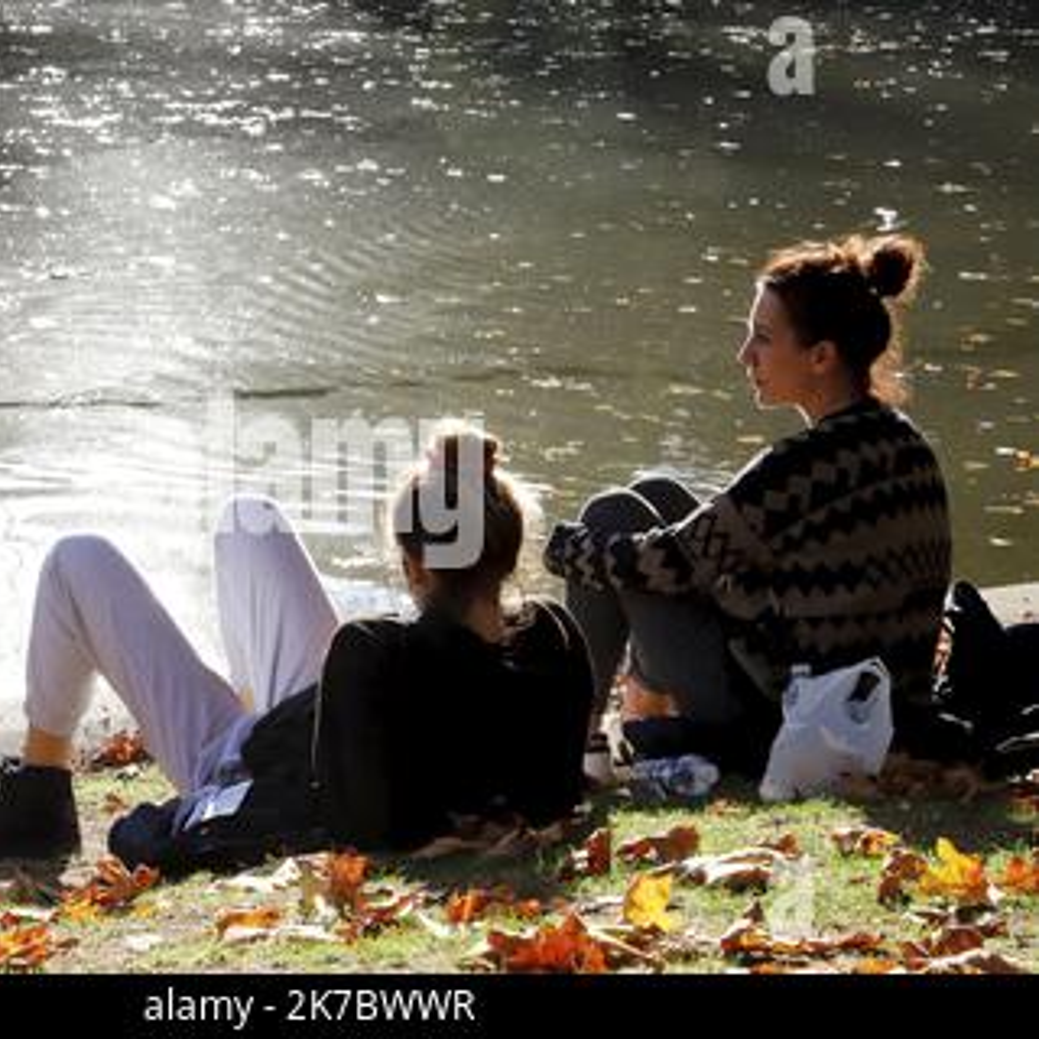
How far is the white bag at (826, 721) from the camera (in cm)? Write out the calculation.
Edges: (807, 667), (807, 798)
Actual size ≈ 24.8 cm
Size in pixels = 798 - 667 = 131 px
Focal length ≈ 5690 px
Distance from the camera = focal length · actual size / size in pixels = 5690 · 24.8 / 131 = 1077.2 cm
